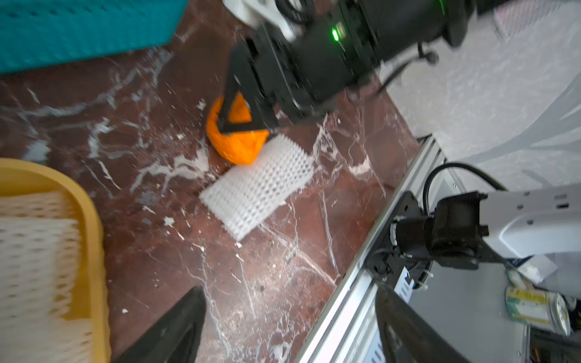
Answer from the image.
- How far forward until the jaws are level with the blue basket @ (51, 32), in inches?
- approximately 5.5 in
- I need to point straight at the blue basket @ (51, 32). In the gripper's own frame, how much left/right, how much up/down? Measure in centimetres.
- 19.6 cm to the left / 11.5 cm up
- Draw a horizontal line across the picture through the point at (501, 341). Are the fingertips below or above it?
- above
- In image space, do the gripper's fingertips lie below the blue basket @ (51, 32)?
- yes
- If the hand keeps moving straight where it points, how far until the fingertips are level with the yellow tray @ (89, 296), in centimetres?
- approximately 2.7 cm
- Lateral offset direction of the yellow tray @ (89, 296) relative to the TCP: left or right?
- left
